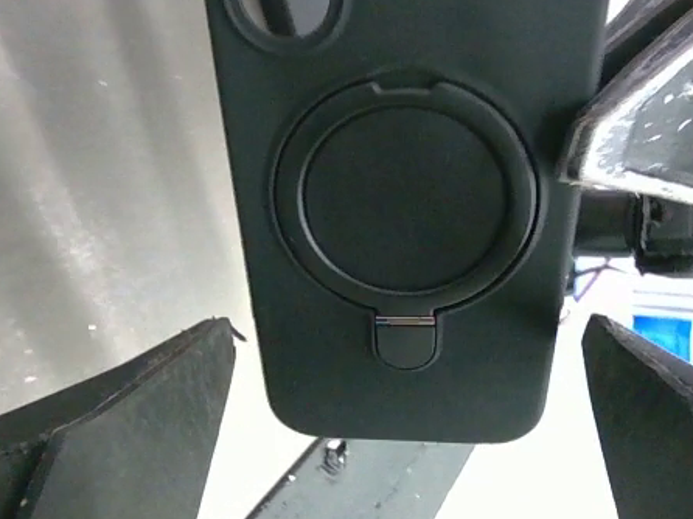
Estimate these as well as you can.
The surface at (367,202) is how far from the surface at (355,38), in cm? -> Around 3.2 centimeters.
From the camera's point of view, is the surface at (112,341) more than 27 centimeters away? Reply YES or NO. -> NO.
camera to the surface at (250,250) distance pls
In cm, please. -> Around 13.2 centimeters.
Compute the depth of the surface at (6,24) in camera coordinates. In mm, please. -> Around 160 millimeters.
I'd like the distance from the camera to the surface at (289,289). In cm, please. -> Around 13.5 centimeters.
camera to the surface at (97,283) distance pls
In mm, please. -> Around 185 millimeters.
